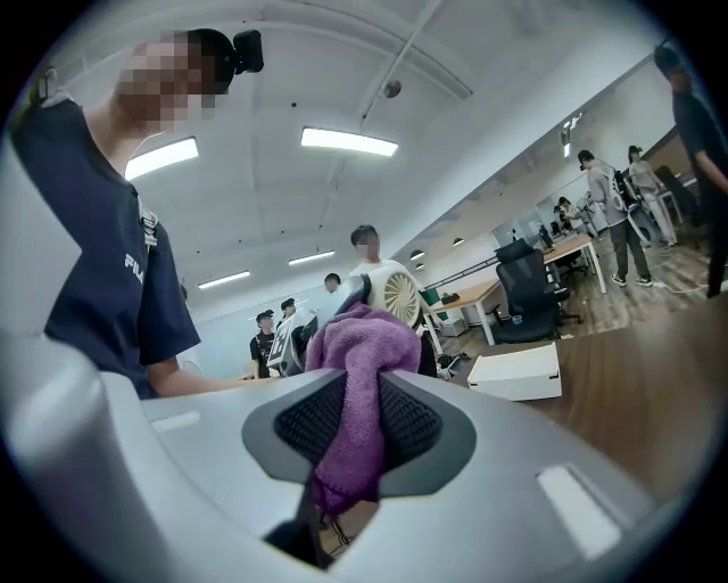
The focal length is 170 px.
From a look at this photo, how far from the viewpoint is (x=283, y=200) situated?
3227mm

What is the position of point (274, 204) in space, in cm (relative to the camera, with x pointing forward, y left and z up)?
(319.5, 186.7, 168.8)

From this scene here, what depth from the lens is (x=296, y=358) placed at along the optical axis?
162 mm

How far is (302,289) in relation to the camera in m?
5.455

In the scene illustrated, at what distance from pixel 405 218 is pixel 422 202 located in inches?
23.12

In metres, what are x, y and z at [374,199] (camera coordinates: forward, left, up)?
(4.330, -0.297, 2.272)

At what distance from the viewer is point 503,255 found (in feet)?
4.950

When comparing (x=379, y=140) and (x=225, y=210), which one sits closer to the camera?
(x=379, y=140)

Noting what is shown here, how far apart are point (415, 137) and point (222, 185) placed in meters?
3.560

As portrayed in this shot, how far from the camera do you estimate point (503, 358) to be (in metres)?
0.426

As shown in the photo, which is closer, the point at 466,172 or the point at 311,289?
the point at 466,172

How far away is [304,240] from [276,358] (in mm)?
5222

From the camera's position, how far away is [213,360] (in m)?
3.769

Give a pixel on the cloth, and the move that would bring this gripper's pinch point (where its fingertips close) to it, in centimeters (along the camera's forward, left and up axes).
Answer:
(361, 370), offset (-1.0, -0.5, 0.2)

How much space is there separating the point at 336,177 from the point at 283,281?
3.647 m

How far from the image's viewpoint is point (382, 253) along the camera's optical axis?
4787 mm

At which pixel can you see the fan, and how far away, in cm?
(398, 295), 15.9 cm

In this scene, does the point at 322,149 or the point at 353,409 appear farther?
the point at 322,149

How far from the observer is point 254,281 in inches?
196.61
